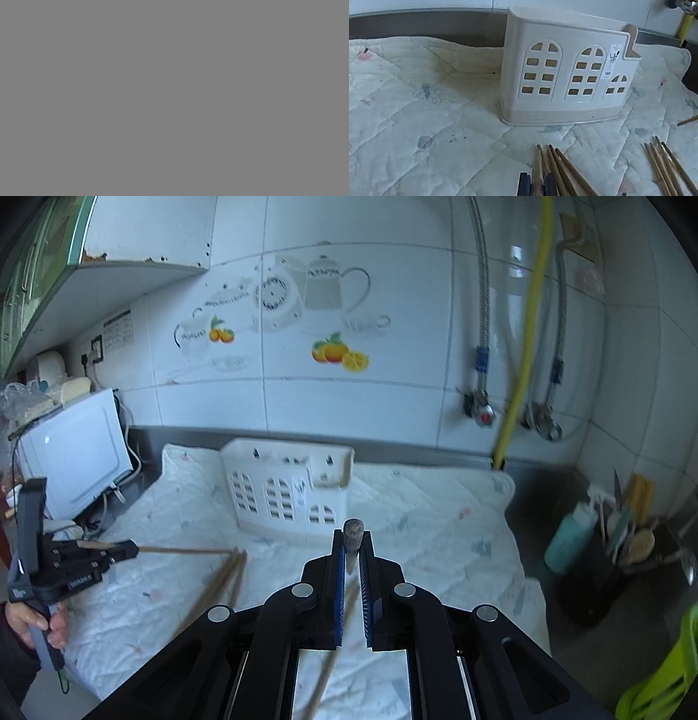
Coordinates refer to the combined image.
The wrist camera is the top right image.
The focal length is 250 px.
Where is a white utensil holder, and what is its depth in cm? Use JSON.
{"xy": [569, 74], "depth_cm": 30.3}
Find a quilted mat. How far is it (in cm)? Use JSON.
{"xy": [395, 147], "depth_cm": 25.5}
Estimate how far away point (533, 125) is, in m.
0.335
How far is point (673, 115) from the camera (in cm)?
43.0
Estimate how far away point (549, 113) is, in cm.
33.3
